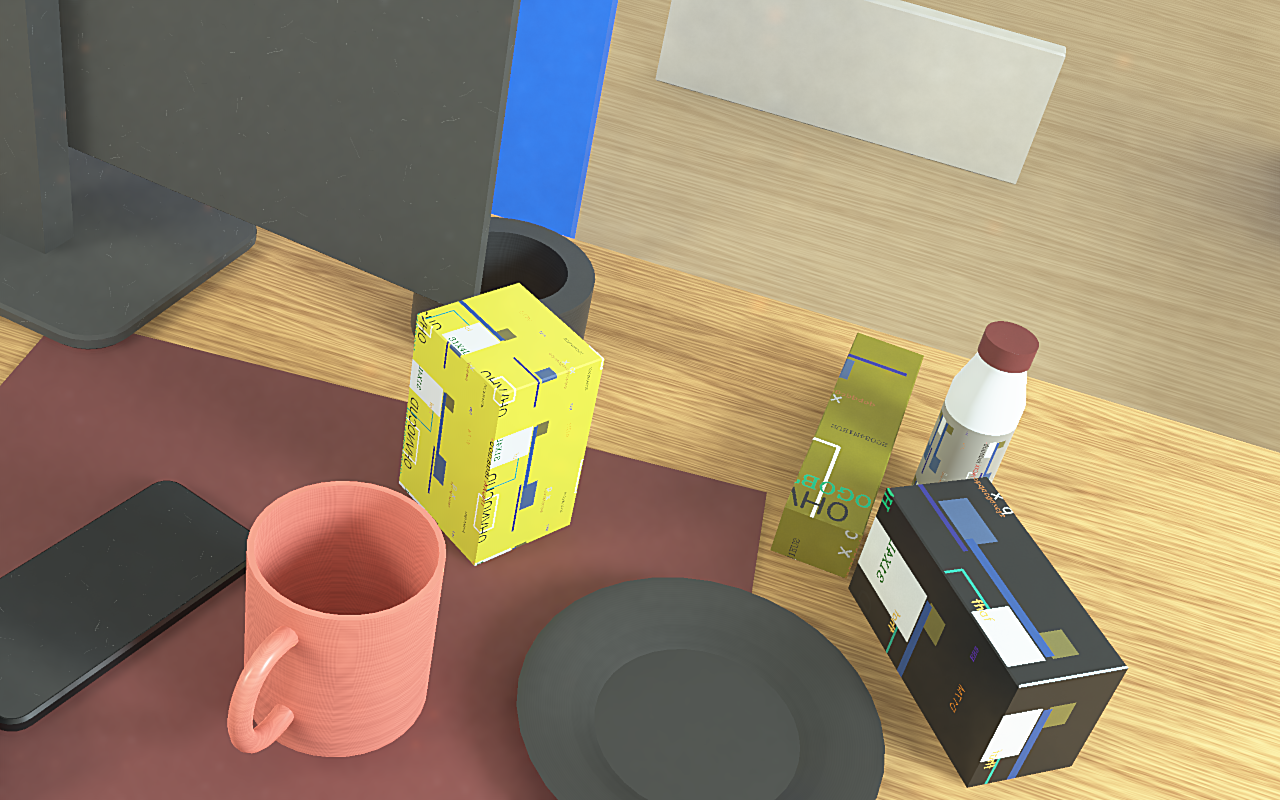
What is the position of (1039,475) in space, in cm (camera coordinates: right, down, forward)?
(25.0, 4.7, 92.3)

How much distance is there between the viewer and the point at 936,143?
9.668 feet

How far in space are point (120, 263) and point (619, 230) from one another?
5.545 ft

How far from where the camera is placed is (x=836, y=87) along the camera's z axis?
2934 mm

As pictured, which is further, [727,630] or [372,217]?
[372,217]

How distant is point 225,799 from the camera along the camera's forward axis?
0.64 m

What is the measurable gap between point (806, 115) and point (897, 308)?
0.63 metres

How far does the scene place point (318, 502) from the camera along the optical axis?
26.43 inches

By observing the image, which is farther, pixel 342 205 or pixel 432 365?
pixel 342 205

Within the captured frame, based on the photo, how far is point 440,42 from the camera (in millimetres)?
732

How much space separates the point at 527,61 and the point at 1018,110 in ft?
3.84

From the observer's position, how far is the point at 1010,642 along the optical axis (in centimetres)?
69.2

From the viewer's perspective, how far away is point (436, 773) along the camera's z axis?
0.67 meters

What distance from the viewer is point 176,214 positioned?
0.95 metres

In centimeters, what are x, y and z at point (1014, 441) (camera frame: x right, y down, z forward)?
(24.0, 2.7, 94.6)

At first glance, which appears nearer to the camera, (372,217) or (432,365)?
(432,365)

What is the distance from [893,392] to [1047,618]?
0.743 ft
